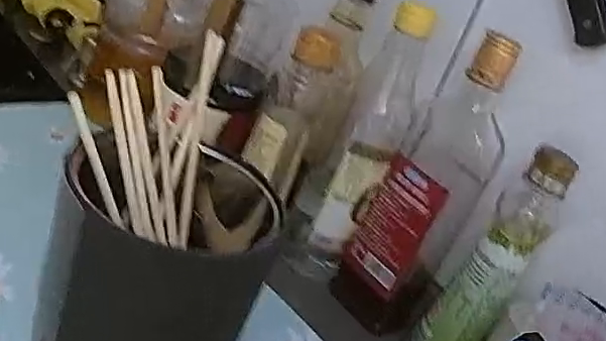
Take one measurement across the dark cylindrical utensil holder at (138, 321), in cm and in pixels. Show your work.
Actual size ≈ 9.3 cm
Edge pixels: (39, 288), (239, 333)
Size in pixels = √((239 - 39)² + (333 - 288)²) = 205 px
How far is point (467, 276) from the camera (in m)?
0.427
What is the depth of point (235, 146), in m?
0.564
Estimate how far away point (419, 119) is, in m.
0.460
